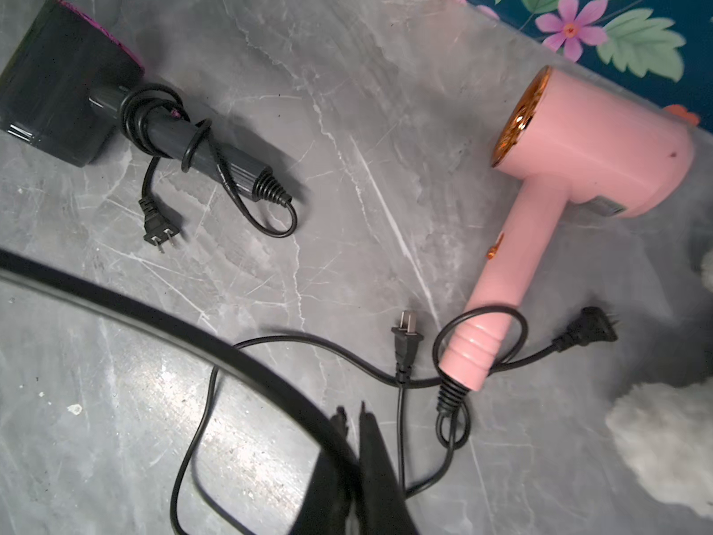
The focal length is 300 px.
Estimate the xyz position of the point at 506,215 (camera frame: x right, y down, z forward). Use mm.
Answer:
(136, -45, 280)

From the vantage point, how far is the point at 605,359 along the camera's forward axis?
0.264m

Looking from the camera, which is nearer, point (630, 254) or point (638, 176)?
point (638, 176)

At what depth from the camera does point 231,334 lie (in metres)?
0.272

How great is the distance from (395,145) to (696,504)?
0.308m

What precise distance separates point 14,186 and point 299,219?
0.996ft

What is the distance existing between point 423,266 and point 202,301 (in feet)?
0.679

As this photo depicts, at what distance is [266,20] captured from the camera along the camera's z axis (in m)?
0.310

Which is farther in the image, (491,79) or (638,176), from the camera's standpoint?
(491,79)

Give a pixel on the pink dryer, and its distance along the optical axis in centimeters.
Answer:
(587, 148), 20.9 centimeters

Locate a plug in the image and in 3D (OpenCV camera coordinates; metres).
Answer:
[404,335], at (0.041, 0.054, 0.260)

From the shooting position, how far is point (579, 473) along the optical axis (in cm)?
25.4

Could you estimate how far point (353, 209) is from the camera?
0.284 metres

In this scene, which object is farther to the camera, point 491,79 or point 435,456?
point 491,79

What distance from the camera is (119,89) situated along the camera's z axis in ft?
0.836

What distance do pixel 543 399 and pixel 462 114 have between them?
249mm

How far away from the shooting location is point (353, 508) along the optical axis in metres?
0.064

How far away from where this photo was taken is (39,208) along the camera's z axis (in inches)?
11.44

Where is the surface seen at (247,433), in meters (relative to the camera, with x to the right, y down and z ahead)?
(-0.095, 0.135, 0.262)
